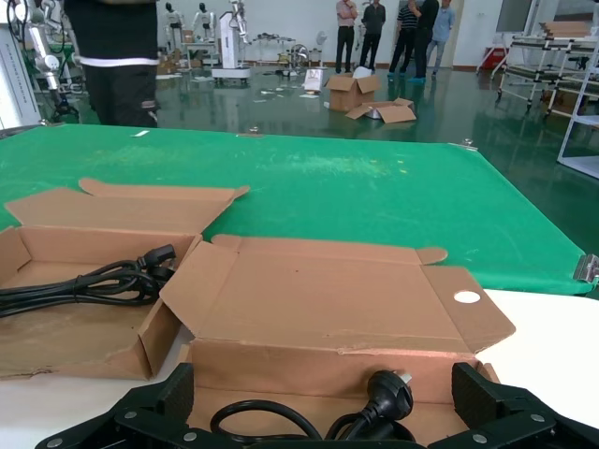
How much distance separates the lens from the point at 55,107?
2616 mm

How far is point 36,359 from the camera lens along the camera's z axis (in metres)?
0.344

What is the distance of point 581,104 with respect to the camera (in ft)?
9.639

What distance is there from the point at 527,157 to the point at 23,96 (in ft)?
13.041

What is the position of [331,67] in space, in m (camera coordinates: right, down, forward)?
(0.515, -2.689, 6.183)

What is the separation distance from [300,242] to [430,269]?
17.1 centimetres

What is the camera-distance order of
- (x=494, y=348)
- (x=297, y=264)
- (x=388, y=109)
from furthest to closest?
(x=388, y=109) > (x=297, y=264) > (x=494, y=348)

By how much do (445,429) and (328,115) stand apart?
3961 millimetres

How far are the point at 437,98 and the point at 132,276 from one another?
499.8 centimetres

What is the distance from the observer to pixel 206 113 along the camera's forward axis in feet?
13.238

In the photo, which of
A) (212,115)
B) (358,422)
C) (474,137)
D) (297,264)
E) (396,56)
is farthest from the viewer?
(396,56)

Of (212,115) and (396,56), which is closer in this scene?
(212,115)

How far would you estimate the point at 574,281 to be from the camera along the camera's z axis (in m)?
0.448

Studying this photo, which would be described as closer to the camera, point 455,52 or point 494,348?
point 494,348

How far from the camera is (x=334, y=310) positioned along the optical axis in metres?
0.361

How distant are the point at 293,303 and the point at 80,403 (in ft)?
0.669

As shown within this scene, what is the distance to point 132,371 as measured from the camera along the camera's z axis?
1.044 feet

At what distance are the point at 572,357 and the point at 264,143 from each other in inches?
29.56

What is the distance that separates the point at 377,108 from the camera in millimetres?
3634

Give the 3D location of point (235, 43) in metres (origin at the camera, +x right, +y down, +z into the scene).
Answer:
(-1.041, -2.894, 5.757)

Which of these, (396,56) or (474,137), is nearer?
(474,137)

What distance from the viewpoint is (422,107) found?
4.291 m

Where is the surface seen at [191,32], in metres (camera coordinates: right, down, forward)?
(-1.770, -3.132, 5.855)
